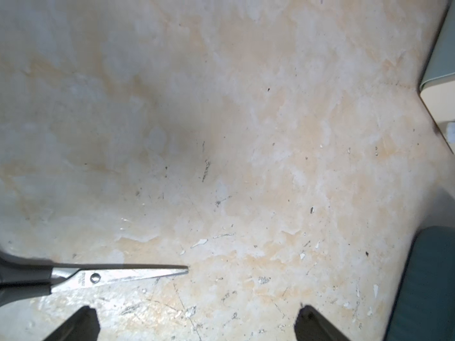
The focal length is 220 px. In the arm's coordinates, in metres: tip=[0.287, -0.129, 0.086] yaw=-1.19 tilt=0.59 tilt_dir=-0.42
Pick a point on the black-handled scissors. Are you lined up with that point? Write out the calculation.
Black-handled scissors: at (3, 282)
Spot straight below the gripper: (161, 258)
Error right in the picture: about -0.090 m
Error up in the picture: about 0.003 m
Picture right, in the arm's axes = (cos(yaw), sin(yaw)) = (cos(-1.19), sin(-1.19)) = (0.372, -0.928)
Picture up, in the arm's axes = (-sin(yaw), cos(yaw)) = (0.928, 0.372)
Move = error right * picture right + error up * picture up = -0.090 * (0.372, -0.928) + 0.003 * (0.928, 0.372) = (-0.031, 0.085) m
New position = tip + move = (0.287, -0.129) + (-0.031, 0.085) = (0.256, -0.044) m
Length of the move = sqrt((-0.031)^2 + 0.085^2) = 0.090 m
Lined up (within 0.02 m)? 0.090 >= 0.02, so no
